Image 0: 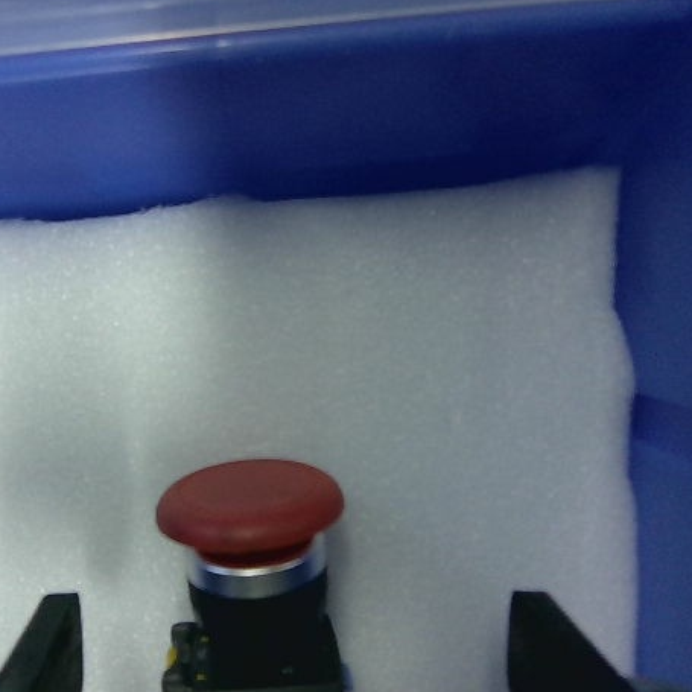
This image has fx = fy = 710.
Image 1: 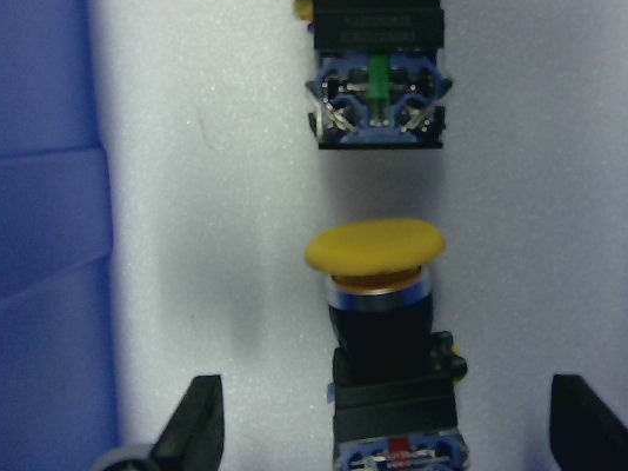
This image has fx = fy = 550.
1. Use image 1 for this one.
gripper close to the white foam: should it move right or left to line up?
right
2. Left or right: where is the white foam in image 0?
left
